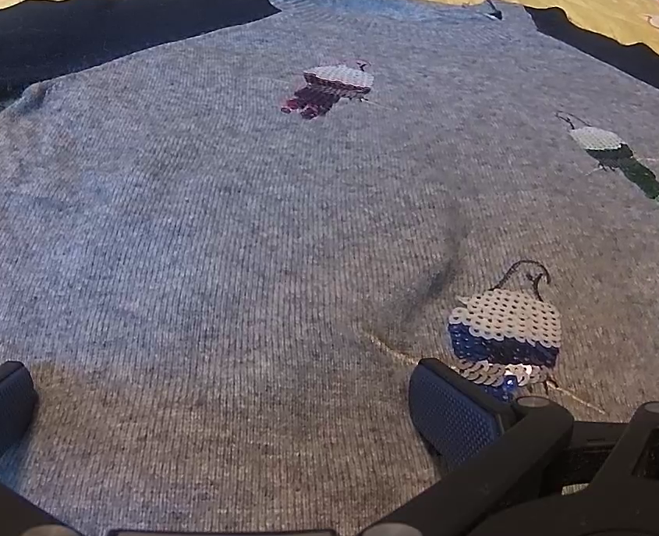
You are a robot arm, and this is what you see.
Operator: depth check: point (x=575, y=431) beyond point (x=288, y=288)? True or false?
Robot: False
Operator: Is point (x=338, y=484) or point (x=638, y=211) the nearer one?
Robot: Point (x=338, y=484)
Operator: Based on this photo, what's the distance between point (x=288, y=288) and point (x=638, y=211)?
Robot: ~16.0cm
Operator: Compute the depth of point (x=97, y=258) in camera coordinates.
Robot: ~16.7cm
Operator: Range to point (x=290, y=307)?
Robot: ~16.3cm
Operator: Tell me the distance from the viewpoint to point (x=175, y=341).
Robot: ~14.9cm
